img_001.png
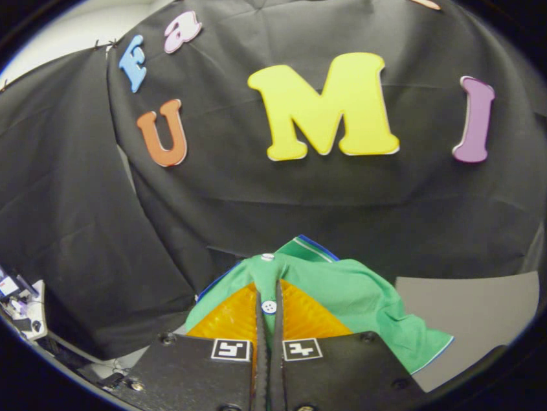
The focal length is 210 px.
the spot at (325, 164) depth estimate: 56.7 centimetres.
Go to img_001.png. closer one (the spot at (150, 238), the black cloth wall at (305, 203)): The black cloth wall at (305, 203).
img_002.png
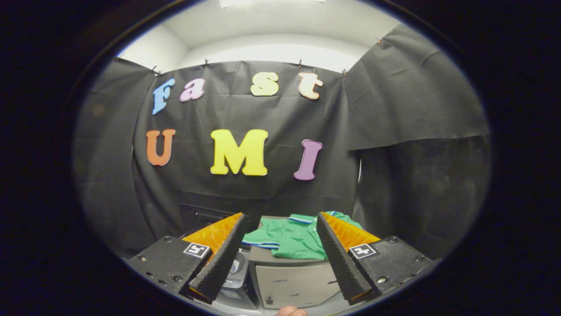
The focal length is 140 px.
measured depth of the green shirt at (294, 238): 32.0 centimetres.
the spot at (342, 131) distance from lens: 91.1 centimetres.
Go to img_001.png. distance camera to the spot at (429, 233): 52.3 centimetres.
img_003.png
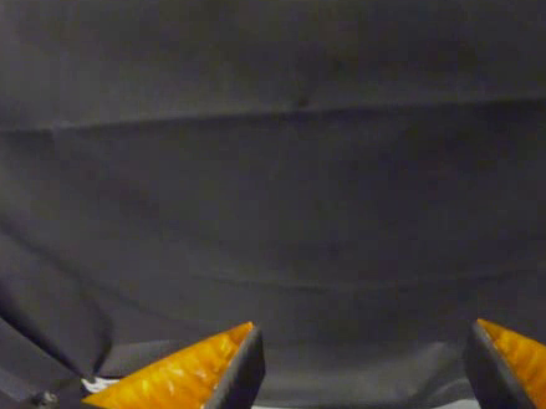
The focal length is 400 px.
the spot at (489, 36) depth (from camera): 24.6 centimetres.
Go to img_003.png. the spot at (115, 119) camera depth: 38.7 centimetres.
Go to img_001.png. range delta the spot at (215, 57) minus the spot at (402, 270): -14.6 centimetres.
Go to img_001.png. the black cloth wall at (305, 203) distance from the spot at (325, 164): 15.8 centimetres.
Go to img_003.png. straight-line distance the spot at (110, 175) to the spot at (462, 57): 39.5 centimetres.
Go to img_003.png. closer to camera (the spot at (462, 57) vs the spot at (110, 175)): The spot at (462, 57).
